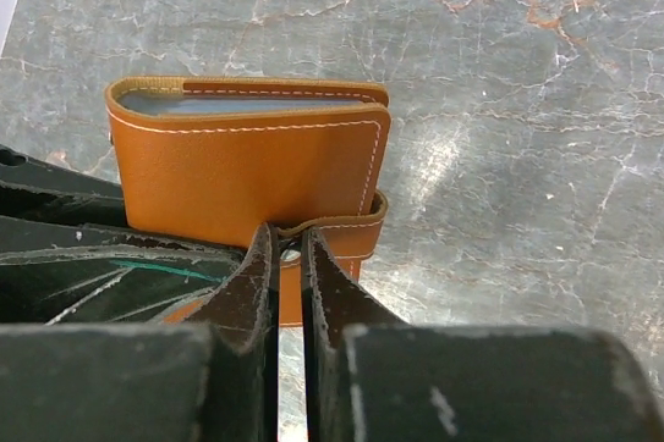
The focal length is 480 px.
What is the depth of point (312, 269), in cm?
10.7
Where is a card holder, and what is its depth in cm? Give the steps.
Location: (246, 164)
Edge pixels: (120, 170), (376, 181)
Apparent size = √((376 - 120)² + (181 - 170)²) = 256 px
Actual size ≈ 7.0 cm
Depth = focal length · actual size / apparent size = 480 · 7.0 / 256 = 13.1 cm
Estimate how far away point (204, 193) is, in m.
0.134
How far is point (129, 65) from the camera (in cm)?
39.6
